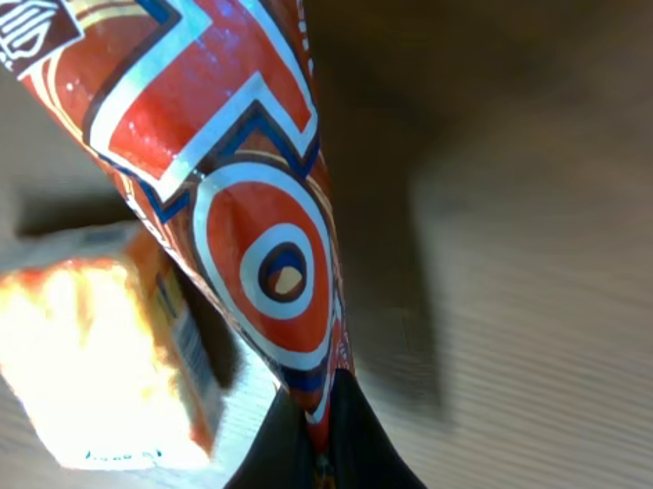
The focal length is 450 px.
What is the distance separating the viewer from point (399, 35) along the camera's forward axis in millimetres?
96

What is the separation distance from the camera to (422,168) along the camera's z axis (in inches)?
4.26

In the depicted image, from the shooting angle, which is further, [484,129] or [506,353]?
[506,353]

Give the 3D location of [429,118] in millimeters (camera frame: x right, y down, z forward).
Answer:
(23, -29, 103)

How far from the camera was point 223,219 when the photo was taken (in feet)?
0.21

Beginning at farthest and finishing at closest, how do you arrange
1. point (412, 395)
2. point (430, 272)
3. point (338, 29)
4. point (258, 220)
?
point (412, 395), point (430, 272), point (338, 29), point (258, 220)

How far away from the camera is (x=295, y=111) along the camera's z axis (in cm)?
7.1

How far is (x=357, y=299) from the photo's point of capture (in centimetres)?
12.8

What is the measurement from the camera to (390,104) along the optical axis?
0.10 m

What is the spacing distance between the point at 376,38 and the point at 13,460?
21.7 cm

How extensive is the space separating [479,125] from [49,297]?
0.11 meters

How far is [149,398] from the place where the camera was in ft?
0.38

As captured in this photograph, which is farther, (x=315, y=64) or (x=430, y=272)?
(x=430, y=272)

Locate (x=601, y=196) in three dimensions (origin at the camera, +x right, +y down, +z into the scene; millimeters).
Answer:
(63, -11, 106)

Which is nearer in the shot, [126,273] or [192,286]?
[126,273]

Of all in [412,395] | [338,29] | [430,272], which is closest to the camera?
[338,29]

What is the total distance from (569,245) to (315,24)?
0.262ft

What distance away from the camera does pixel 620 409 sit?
13.6cm

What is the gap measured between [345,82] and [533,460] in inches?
5.31

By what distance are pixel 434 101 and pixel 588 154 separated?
3.6cm

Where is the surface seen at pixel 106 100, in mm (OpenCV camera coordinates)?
(-30, -20, 59)

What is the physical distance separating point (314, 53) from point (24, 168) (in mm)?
85

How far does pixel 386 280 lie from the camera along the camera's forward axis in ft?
0.41
